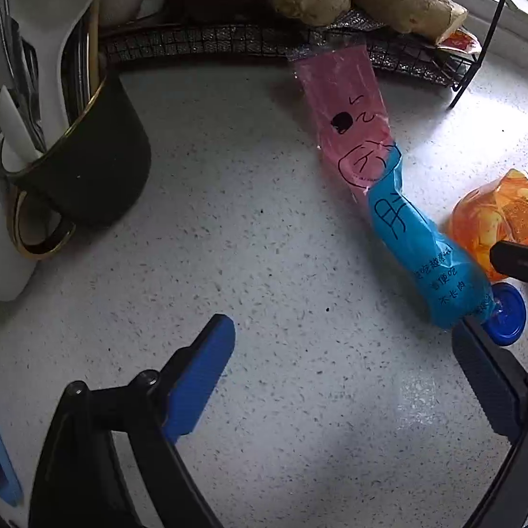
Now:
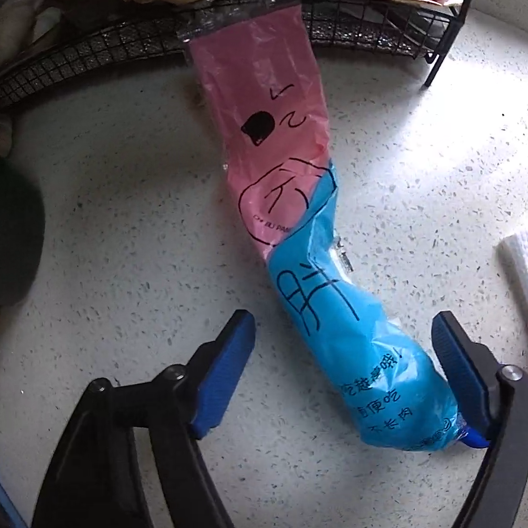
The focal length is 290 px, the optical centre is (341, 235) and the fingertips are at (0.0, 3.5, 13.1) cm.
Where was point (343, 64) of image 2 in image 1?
[398, 86]
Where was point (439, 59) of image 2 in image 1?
[462, 89]
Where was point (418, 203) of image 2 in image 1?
[447, 179]
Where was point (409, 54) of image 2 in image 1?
[443, 84]
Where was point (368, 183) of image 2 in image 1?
[416, 163]
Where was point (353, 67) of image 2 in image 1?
[404, 89]
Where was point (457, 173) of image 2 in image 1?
[471, 164]
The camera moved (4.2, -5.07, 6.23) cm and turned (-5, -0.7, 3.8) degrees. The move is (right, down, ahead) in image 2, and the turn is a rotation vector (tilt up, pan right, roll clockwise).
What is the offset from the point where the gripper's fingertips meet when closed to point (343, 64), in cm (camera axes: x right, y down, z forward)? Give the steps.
In image 1: (398, 86)
Lens distortion: too large to triangulate
Estimated depth ≈ 15.8 cm
Right of the camera ≈ 0.1 cm
Down from the camera ≈ -10.6 cm
Offset = (right, down, depth) − fingertips = (0.1, -10.6, 15.8) − (0.0, 3.5, 13.1) = (0.1, -14.1, 2.7) cm
Is that point where the fingertips would close? no
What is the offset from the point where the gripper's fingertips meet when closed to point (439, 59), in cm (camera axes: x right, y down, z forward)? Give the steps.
In image 1: (462, 89)
Lens distortion: too large to triangulate
Estimated depth ≈ 14.0 cm
Right of the camera ≈ 5.8 cm
Down from the camera ≈ -10.3 cm
Offset = (right, down, depth) − fingertips = (5.8, -10.3, 14.0) − (0.0, 3.5, 13.1) = (5.8, -13.8, 0.9) cm
Is that point where the fingertips would close? no
